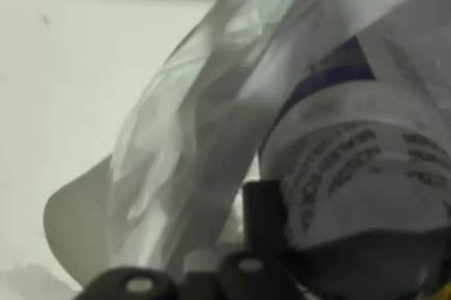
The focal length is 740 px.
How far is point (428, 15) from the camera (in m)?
0.21
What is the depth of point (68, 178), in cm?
25.5
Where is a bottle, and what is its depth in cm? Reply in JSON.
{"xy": [354, 155], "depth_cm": 14.3}
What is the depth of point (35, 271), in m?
0.28
